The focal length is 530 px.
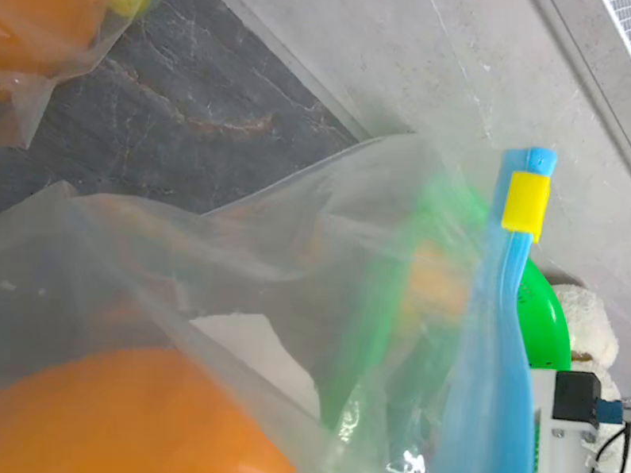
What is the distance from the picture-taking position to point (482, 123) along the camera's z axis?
53.3 cm

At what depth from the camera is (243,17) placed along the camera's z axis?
0.509 metres

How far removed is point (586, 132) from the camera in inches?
19.43

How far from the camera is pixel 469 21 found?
463 mm

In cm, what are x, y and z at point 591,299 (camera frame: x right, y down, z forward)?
(34.7, 7.3, 61.3)

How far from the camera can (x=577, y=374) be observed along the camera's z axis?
0.299 metres

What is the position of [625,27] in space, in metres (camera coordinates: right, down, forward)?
(0.191, -0.126, 0.304)

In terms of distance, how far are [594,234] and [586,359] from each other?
147 mm

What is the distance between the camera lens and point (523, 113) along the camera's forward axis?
50.6 centimetres

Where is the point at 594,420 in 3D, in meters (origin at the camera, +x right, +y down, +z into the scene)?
(0.167, 0.105, 0.287)

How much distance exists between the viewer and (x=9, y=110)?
1.013 ft

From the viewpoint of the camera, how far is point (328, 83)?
552mm

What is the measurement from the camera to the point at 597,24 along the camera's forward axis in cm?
41.8
